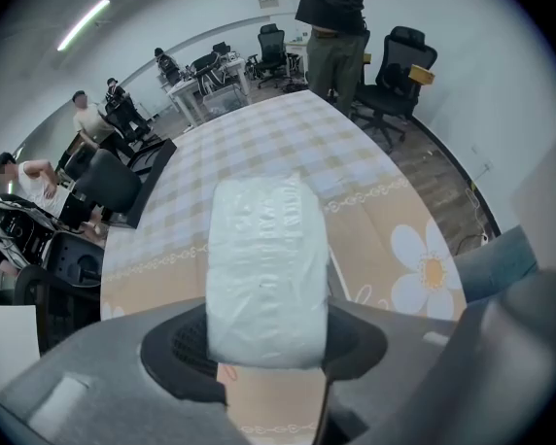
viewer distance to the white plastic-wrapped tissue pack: 0.07 m
